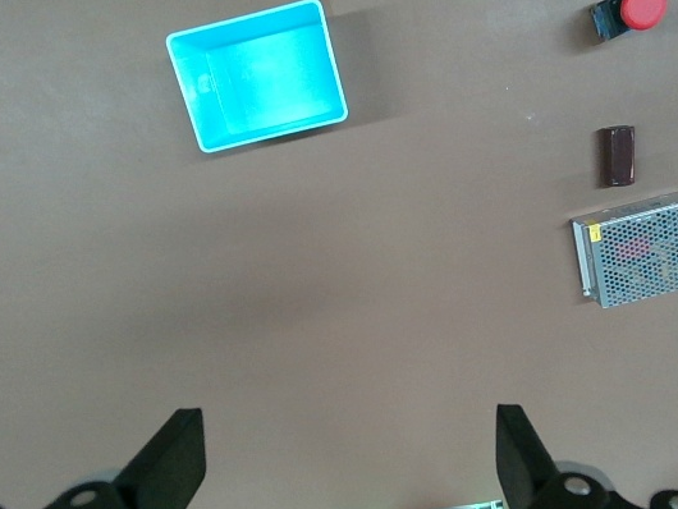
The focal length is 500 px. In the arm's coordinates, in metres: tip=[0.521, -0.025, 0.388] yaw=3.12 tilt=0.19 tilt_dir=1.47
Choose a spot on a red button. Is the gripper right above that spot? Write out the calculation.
Red button: at (642, 8)
Spot straight below the gripper: (379, 188)
Error right in the image ≈ 0.236 m
Error up in the image ≈ 0.169 m
Image right, in the arm's axes = (cos(yaw), sin(yaw)) = (cos(3.12), sin(3.12)) = (-1.000, 0.022)
Image up, in the arm's axes = (-sin(yaw), cos(yaw)) = (-0.022, -1.000)
Move = error right × image right + error up × image up = 0.236 × (-1.000, 0.022) + 0.169 × (-0.022, -1.000) = (-0.240, -0.164) m
Goal = tip + move = (0.521, -0.025) + (-0.240, -0.164) = (0.281, -0.189) m
Length of the move = √((-0.240)² + (-0.164)²) = 0.291 m
Lined up (within 0.02 m)? 0.291 ≥ 0.02, so no
